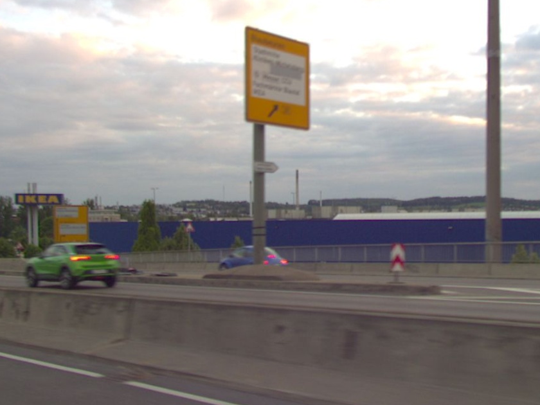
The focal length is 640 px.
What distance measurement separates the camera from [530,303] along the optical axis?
49.9 ft

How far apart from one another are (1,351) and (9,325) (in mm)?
1633

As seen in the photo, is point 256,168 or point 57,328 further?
point 256,168

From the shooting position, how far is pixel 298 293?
751 inches

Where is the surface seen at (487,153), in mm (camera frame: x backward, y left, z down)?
(-30477, -10539, -2308)

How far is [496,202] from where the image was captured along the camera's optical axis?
30.3 meters

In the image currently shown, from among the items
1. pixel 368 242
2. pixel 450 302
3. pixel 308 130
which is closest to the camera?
pixel 450 302

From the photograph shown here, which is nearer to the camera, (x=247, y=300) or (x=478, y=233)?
(x=247, y=300)

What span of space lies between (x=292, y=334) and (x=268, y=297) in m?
12.3

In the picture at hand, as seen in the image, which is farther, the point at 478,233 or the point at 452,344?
the point at 478,233

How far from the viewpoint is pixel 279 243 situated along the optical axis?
259ft

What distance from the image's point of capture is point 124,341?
9.44m

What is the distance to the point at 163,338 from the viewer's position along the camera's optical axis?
877cm

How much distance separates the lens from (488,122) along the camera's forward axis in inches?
1205

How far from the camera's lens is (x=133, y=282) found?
805 inches

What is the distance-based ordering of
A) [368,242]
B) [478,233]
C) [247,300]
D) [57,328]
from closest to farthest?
[57,328], [247,300], [478,233], [368,242]

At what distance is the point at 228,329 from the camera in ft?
26.0

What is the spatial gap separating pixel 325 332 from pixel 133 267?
14.6 meters

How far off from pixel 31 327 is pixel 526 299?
1207cm

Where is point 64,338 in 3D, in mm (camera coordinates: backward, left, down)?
(-10716, 3361, 2189)

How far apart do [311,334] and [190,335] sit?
6.81 feet

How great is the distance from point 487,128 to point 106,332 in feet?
82.0

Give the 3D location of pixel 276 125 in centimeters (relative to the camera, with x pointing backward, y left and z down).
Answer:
(-2187, -24, -252)
